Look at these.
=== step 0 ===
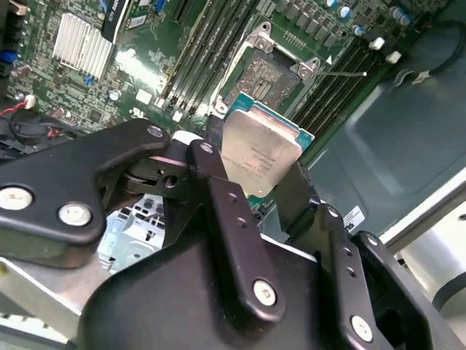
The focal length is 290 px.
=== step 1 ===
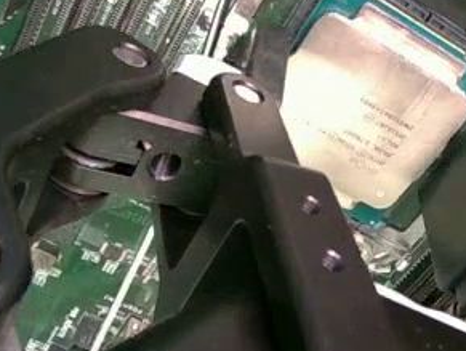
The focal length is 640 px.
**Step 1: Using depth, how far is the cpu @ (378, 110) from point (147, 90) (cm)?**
6.2

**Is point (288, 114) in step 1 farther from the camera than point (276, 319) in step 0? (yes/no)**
yes

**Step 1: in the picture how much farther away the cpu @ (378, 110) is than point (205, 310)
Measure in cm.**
7.1

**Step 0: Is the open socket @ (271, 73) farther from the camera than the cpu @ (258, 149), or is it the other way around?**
open socket

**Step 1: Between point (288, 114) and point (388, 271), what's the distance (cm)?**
6.1

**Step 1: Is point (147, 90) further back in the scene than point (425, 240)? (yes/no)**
no

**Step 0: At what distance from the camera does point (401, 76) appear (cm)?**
25.0

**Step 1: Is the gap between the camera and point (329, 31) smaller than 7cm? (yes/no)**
no

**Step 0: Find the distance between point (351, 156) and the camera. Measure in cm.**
26.1

